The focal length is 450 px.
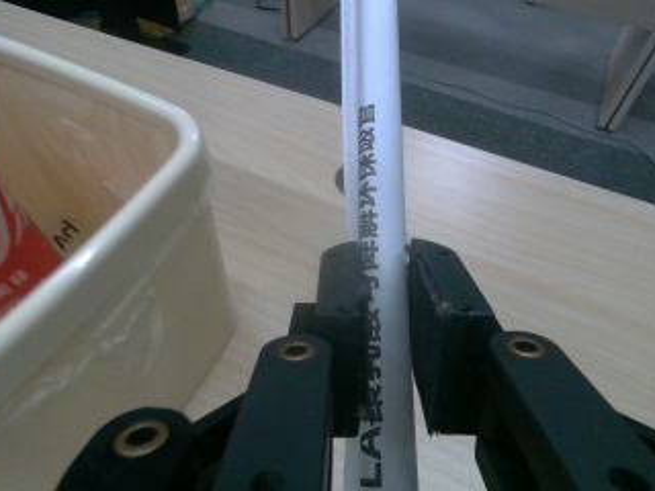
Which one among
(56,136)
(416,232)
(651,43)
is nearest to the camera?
(56,136)

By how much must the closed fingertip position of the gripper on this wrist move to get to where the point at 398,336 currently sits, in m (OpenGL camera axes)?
(0.002, -0.012, 0.021)

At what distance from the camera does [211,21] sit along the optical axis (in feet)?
5.898

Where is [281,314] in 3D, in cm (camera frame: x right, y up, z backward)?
(-3.0, -4.5, -29.4)

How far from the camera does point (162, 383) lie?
0.223 meters

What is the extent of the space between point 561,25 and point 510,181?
1959 mm

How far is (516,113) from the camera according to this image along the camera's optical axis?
4.910ft

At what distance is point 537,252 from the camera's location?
328mm

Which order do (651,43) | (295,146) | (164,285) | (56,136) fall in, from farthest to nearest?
(651,43) > (295,146) > (56,136) > (164,285)

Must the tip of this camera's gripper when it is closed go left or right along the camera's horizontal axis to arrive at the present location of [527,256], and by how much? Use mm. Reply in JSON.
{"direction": "right", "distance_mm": 135}

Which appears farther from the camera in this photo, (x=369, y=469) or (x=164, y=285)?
(x=164, y=285)

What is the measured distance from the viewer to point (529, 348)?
7.0 cm

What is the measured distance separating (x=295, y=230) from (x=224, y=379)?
0.121m

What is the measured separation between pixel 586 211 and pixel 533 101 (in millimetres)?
1383

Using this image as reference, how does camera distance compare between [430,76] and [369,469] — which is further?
[430,76]

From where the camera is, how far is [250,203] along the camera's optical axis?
35.4 cm

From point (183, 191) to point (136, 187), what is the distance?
3.20 inches

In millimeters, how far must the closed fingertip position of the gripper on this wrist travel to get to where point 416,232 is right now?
234

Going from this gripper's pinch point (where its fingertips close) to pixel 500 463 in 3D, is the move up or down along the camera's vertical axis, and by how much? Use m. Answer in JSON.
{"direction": "down", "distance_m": 0.027}

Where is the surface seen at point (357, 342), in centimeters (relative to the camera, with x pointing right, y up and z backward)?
(0.5, -1.7, -7.6)

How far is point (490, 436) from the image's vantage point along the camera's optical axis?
7.3cm

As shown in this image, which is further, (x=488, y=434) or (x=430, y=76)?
(x=430, y=76)

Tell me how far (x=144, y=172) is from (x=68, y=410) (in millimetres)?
114

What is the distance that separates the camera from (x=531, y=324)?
0.956 ft

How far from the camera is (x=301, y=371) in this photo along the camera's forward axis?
0.065 metres

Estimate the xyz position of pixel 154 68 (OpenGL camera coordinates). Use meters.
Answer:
(-0.180, 0.185, -0.468)

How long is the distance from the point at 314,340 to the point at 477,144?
145.2 centimetres
